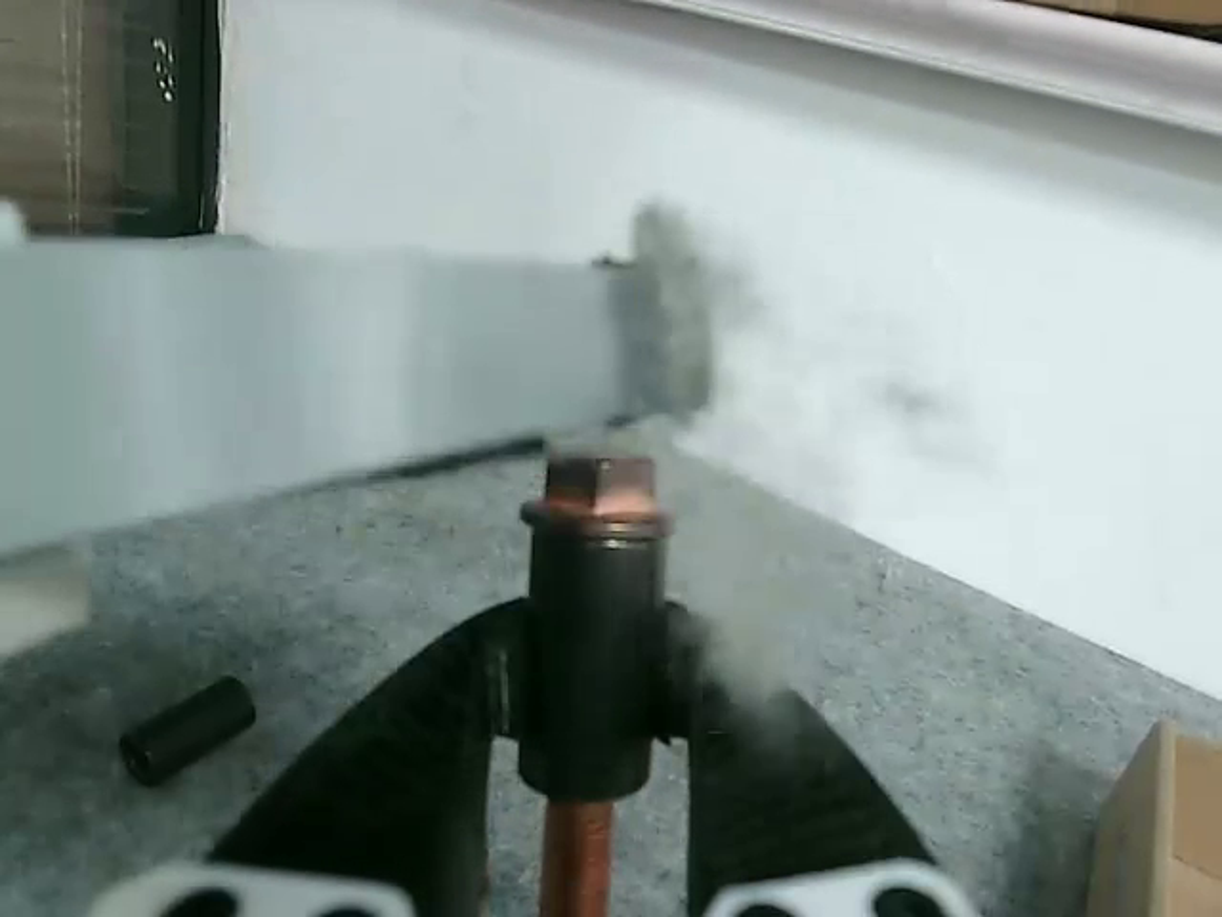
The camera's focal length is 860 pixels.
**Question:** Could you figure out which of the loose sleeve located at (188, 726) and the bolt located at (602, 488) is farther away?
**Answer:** The loose sleeve.

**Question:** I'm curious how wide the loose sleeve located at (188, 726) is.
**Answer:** 1.7 centimeters.

